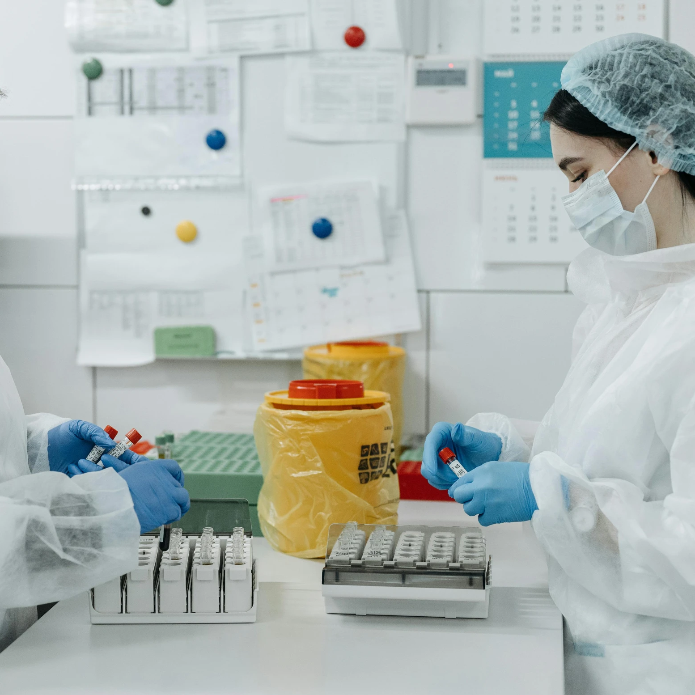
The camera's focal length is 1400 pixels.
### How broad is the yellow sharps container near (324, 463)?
Approximately 20 cm

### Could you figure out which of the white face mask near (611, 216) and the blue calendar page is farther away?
The blue calendar page

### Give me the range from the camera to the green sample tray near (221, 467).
Approximately 216 cm

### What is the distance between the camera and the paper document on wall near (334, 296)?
Approximately 261 cm

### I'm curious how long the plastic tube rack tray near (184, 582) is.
Approximately 21 cm

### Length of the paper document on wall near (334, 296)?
Approximately 31 cm

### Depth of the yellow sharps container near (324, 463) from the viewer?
Approximately 195 cm

